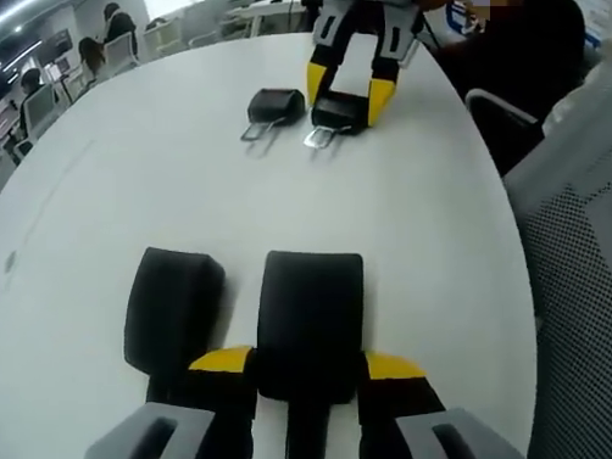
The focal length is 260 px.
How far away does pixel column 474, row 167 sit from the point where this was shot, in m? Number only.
0.201
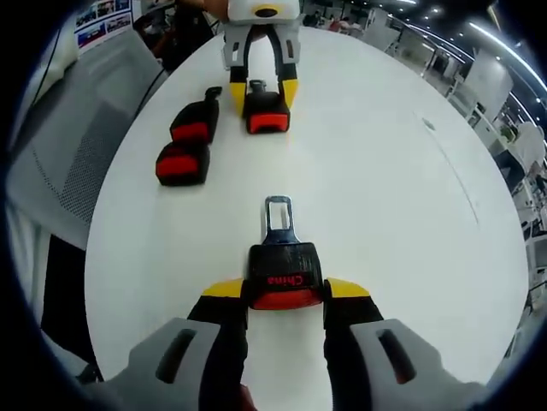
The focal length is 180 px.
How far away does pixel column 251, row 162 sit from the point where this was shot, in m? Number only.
0.194
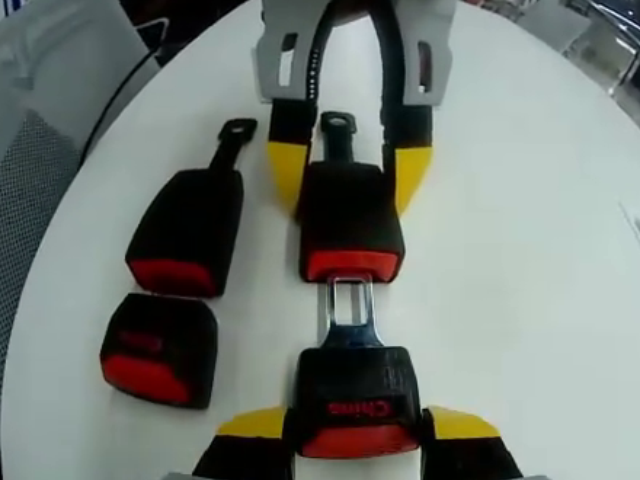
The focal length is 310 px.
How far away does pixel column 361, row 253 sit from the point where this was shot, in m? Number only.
0.144
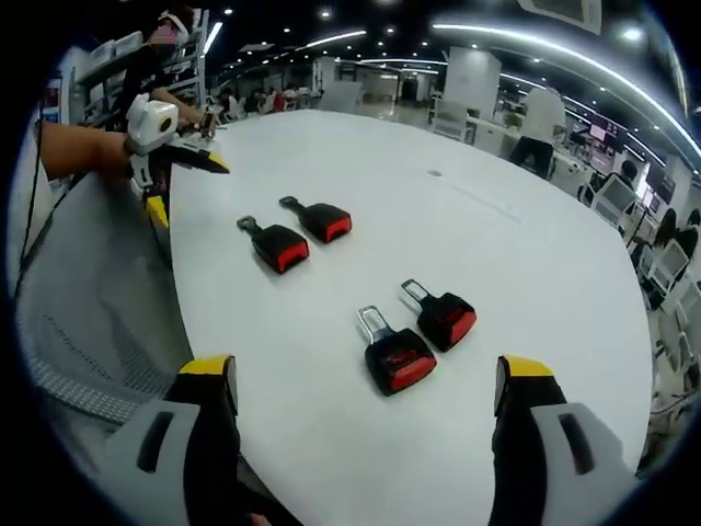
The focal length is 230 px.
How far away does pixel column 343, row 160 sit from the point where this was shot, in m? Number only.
0.666
